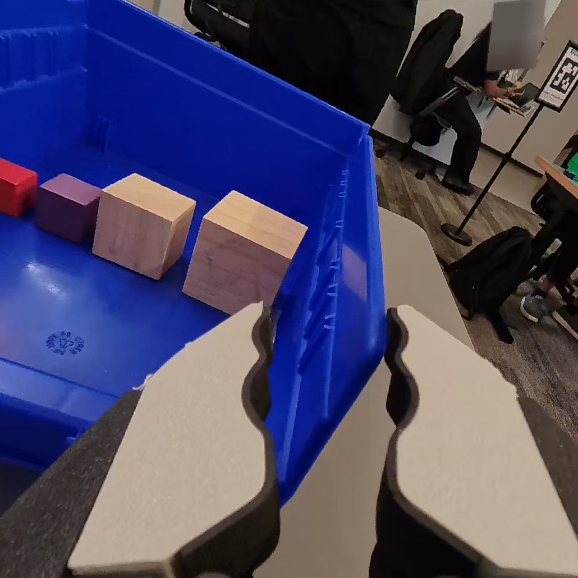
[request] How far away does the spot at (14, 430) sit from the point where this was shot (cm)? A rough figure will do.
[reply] 13 centimeters
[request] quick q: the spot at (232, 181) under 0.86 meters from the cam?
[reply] Yes
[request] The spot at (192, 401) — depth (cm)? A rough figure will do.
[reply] 9 centimeters
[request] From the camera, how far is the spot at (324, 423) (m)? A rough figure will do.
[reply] 0.13 meters
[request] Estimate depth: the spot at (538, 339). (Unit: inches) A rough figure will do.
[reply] 90 inches
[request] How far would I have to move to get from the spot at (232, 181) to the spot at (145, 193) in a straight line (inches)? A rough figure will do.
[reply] 5 inches
